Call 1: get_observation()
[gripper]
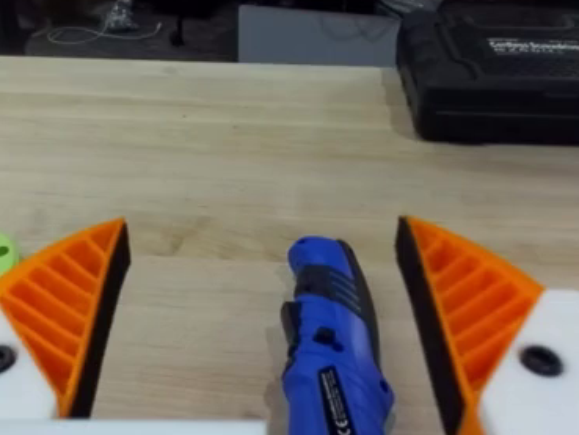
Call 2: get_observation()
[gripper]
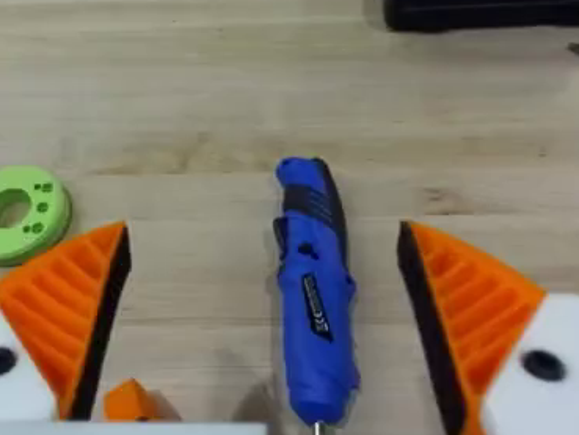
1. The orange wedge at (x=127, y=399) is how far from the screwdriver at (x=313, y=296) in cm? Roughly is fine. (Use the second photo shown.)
Approx. 14 centimetres
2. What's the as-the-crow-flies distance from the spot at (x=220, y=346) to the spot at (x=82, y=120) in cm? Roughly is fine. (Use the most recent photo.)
Approx. 26 centimetres
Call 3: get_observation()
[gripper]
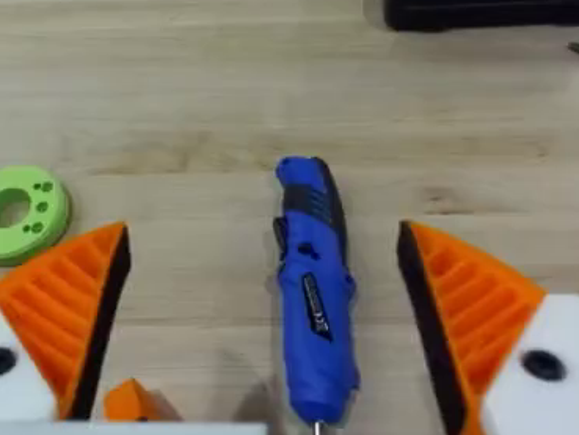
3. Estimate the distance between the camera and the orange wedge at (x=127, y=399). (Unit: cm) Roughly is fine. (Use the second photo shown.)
Approx. 34 centimetres
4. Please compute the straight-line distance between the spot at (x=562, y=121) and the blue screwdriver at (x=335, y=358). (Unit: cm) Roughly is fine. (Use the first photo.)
Approx. 34 centimetres
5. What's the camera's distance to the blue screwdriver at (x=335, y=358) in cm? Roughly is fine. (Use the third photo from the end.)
Approx. 30 centimetres
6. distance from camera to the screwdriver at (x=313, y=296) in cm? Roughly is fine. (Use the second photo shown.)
Approx. 40 centimetres
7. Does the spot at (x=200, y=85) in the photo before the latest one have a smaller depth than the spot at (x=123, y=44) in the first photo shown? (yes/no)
Yes
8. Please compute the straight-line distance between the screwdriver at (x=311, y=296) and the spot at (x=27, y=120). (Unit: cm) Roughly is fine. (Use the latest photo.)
Approx. 33 centimetres
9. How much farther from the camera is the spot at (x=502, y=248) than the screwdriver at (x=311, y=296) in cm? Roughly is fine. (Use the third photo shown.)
Approx. 6 centimetres
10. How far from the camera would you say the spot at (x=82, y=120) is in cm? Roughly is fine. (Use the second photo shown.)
Approx. 53 centimetres
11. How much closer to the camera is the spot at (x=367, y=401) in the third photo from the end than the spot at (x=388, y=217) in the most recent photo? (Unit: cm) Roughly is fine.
19 centimetres
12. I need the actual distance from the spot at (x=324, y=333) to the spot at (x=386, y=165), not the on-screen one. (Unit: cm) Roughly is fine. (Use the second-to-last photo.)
Approx. 18 centimetres
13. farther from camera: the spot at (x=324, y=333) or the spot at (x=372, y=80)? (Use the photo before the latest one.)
The spot at (x=372, y=80)
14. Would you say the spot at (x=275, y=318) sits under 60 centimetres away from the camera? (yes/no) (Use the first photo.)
Yes
